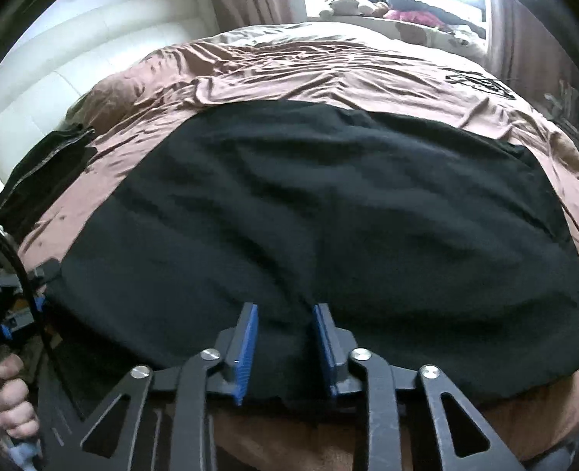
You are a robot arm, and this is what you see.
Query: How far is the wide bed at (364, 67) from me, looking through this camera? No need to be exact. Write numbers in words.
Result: four hundred twenty-two millimetres
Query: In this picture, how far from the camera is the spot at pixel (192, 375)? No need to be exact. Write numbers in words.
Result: sixty-six millimetres
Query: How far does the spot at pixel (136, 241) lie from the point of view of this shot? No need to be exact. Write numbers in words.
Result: one hundred seventy millimetres
